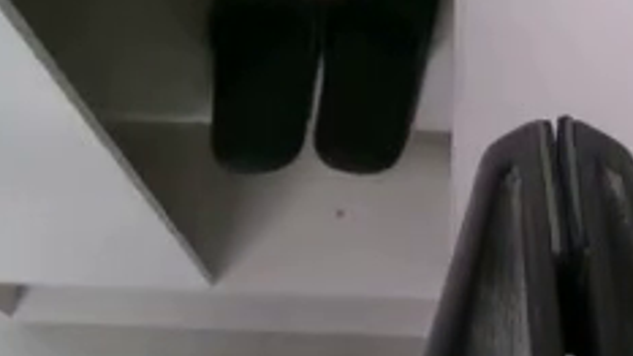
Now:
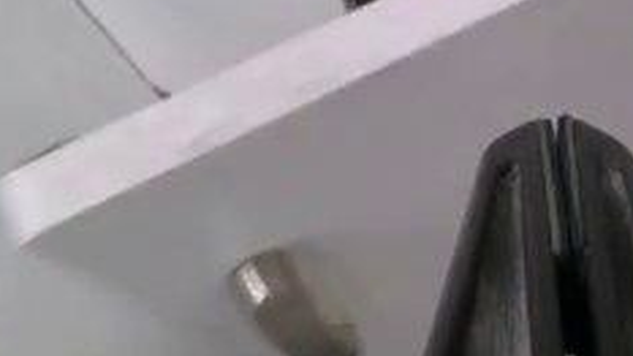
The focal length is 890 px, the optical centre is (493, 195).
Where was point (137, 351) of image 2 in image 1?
out of view
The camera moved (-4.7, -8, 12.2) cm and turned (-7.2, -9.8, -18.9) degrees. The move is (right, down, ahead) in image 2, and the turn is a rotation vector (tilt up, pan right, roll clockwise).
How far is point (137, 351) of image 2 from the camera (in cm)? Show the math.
Same point in image 1: out of view, so can't triangulate
Depth by eye: about 98.7 cm
